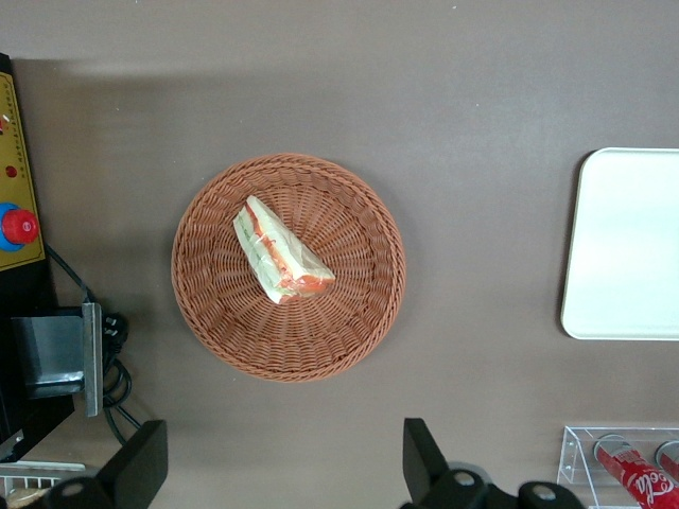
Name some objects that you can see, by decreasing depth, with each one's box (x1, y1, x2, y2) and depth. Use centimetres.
- clear acrylic container: [557, 426, 679, 509], 62.9 cm
- white rectangular tray: [561, 148, 679, 340], 57.4 cm
- round wicker basket: [172, 154, 405, 382], 53.8 cm
- red soda can: [594, 435, 679, 509], 53.1 cm
- wrapped sandwich: [233, 196, 335, 303], 44.3 cm

